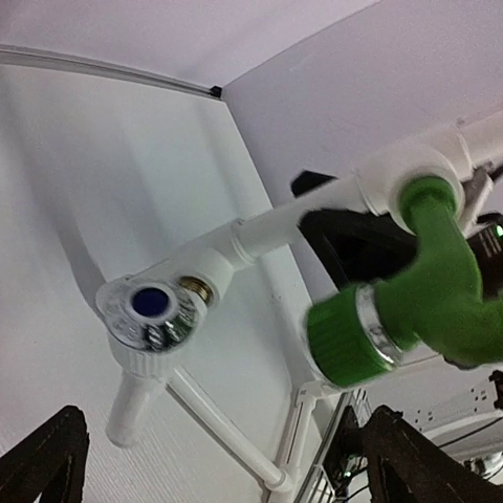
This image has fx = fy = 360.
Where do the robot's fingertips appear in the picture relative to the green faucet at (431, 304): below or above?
In the picture, the robot's fingertips are below the green faucet at (431, 304).
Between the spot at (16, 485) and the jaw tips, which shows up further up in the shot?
The jaw tips are further up in the shot.
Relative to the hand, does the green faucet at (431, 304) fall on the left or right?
I'd say right.
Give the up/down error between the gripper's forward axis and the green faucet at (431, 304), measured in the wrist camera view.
Move 1.1 inches up.
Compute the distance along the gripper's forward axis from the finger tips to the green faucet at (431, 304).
0.8 inches forward.
